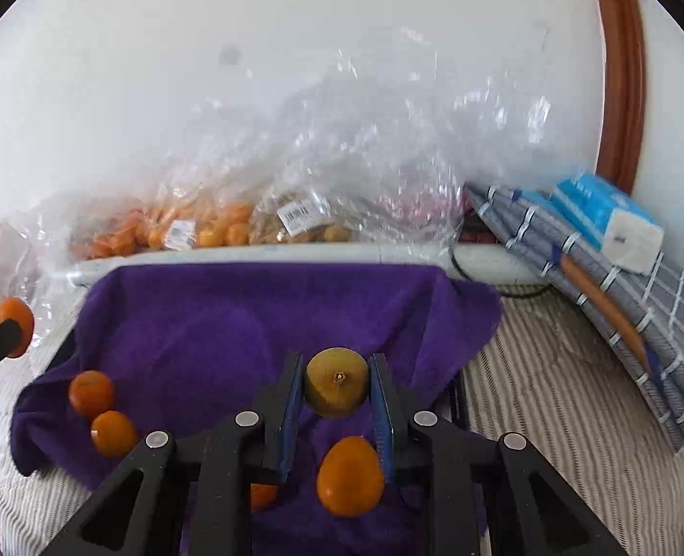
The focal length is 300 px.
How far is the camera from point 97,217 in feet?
1.055

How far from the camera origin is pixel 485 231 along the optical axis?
0.266 meters

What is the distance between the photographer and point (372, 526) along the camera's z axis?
10.9cm

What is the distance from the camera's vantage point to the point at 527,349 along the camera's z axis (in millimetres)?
190

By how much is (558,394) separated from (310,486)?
0.566 ft

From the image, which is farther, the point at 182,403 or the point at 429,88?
the point at 429,88

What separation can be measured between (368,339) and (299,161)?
0.205 m

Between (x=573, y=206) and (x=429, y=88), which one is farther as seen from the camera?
(x=573, y=206)

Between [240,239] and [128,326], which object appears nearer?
[128,326]

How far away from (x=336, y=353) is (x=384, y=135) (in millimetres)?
226

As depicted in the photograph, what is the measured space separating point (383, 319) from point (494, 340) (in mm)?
89

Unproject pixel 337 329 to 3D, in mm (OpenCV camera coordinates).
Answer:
(-3, 37, 210)

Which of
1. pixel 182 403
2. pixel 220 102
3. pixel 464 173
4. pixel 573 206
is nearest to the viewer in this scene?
pixel 182 403

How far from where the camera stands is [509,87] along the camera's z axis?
259mm

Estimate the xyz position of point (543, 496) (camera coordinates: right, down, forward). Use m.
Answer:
(0.050, 0.053, 0.045)

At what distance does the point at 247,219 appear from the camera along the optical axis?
32.1cm

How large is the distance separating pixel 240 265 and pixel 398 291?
0.428ft

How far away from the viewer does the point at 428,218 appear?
236 mm

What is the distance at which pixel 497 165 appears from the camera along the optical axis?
0.838ft

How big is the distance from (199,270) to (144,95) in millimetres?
303

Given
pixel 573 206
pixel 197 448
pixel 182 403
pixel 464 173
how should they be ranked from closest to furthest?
1. pixel 197 448
2. pixel 182 403
3. pixel 464 173
4. pixel 573 206

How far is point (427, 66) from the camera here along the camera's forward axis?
0.234 meters

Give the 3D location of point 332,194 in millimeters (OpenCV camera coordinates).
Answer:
(-8, -79, 274)
